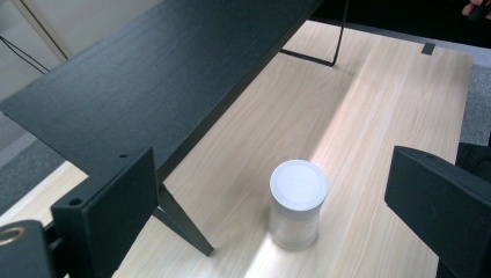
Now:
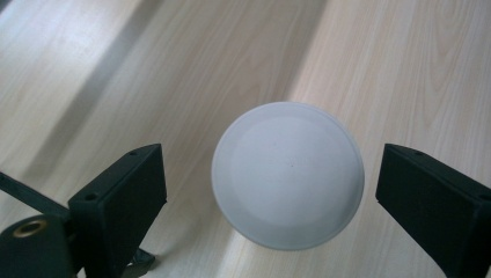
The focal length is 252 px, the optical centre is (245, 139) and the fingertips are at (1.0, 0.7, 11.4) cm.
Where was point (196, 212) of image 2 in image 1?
[241, 226]
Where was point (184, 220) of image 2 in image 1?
[234, 229]
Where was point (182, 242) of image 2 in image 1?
[231, 242]
